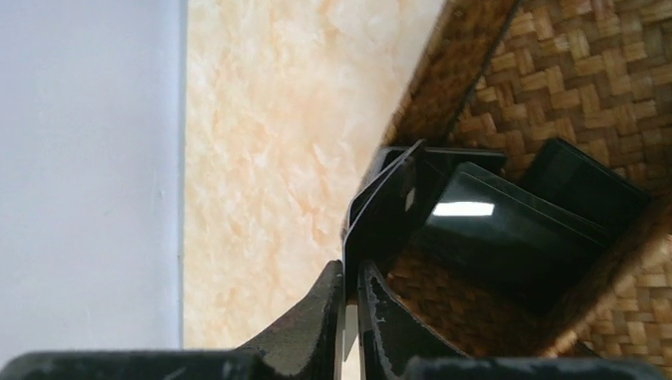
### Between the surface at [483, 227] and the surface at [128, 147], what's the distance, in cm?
approx 34.1 cm

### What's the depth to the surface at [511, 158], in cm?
I'd say 23.4 cm.

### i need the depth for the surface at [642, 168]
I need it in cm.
Its depth is about 19.5 cm.

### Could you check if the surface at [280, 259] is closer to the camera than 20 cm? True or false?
false

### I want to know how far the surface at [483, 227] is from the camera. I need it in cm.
Roughly 21.9 cm from the viewpoint.

